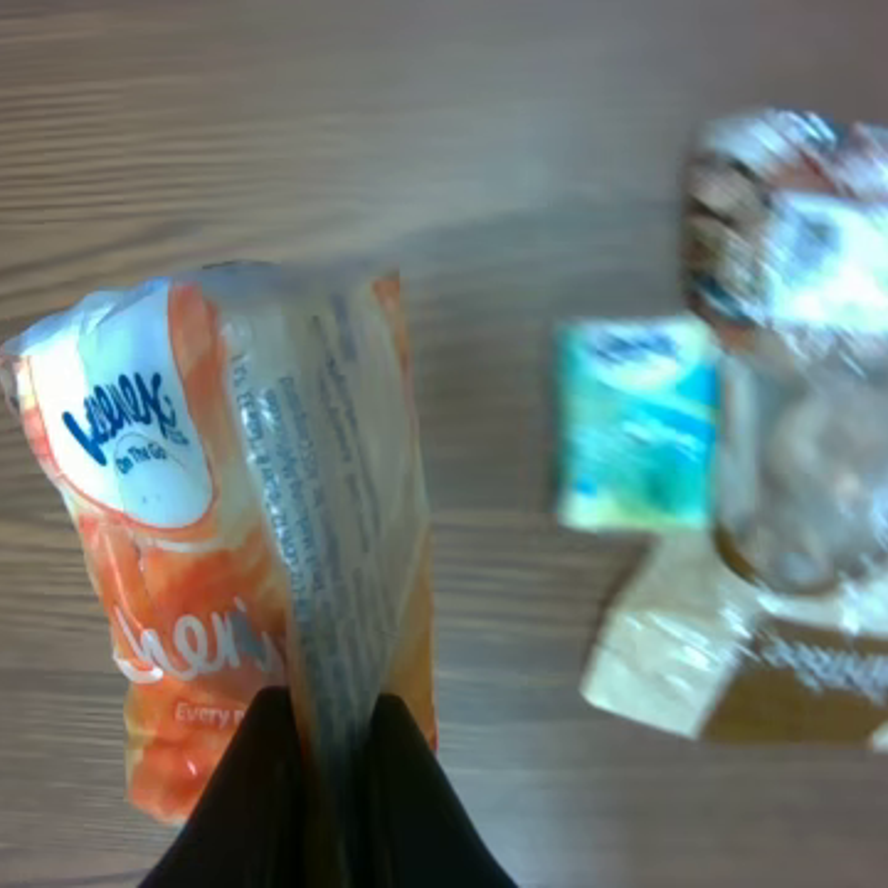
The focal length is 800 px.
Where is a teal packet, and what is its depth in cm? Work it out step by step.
Position in the image: (637, 366)
Edge pixels: (637, 321), (637, 529)
Size in pixels = 529 - 321 = 208 px
Actual size ~ 7.3 cm
Distance from the camera = focal length * actual size / size in pixels = 800 * 7.3 / 208 = 28.1 cm
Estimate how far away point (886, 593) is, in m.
0.277
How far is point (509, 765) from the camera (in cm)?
33.3
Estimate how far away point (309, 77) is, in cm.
30.3
